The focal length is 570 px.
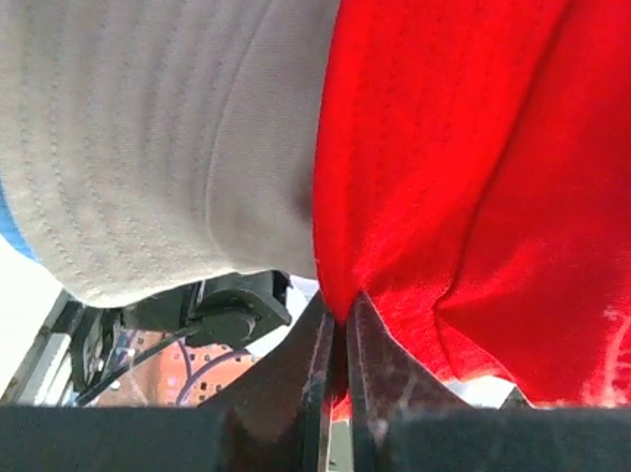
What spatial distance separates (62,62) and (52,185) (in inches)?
1.31

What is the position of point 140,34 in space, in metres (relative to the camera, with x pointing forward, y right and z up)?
(0.127, -0.039, 0.045)

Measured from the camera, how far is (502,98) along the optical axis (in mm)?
149

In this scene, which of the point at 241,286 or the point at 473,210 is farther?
the point at 241,286

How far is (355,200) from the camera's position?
139 millimetres

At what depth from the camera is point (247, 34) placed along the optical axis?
0.131m

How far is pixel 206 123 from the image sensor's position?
0.460 feet

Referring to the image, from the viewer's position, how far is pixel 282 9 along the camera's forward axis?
130 millimetres

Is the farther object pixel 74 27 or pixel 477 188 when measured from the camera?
pixel 477 188

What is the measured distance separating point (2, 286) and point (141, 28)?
22.1cm

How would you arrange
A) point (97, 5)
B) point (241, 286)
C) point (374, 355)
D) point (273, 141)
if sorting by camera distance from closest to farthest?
1. point (374, 355)
2. point (97, 5)
3. point (273, 141)
4. point (241, 286)

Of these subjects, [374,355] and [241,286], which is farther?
[241,286]

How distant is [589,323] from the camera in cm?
16.5

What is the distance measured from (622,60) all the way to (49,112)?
0.478 ft

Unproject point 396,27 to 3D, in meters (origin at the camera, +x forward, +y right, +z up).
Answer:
(0.132, 0.019, 0.049)

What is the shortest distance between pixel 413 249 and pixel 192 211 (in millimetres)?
60

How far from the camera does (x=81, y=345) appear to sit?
43.2 cm

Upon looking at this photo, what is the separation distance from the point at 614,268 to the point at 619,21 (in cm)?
6.9

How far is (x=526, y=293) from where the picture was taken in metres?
0.169

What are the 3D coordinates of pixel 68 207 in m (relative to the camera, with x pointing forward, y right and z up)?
(0.152, -0.064, 0.008)

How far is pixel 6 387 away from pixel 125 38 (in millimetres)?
284

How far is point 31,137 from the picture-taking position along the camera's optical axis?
5.33 inches

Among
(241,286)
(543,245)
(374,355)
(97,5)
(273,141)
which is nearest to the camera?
(374,355)
